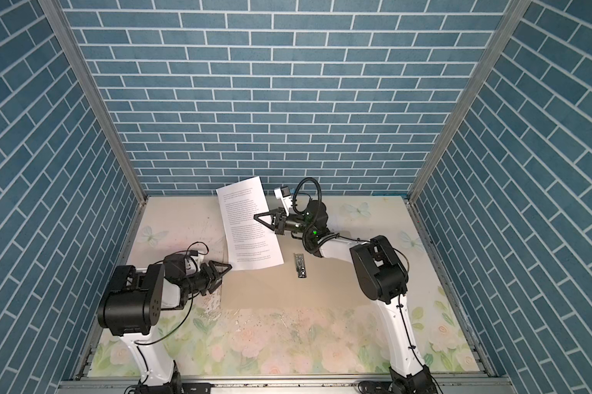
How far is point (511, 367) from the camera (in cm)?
77.4
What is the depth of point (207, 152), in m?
1.105
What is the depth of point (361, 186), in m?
1.251
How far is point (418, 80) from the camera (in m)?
0.902
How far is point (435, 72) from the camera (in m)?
0.884
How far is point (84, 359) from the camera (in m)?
0.859
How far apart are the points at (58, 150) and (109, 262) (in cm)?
42.9
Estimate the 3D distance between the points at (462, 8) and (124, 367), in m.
1.348
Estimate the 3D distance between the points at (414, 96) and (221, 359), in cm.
103.1
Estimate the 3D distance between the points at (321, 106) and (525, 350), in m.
0.897
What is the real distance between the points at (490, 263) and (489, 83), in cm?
54.3
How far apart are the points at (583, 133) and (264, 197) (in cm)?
74.6
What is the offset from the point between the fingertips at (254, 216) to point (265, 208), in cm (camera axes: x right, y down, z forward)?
3.5, -2.5, -0.7
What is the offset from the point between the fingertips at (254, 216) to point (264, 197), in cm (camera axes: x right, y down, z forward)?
3.1, -6.1, -1.9
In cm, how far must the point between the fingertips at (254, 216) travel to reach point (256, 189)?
8.6
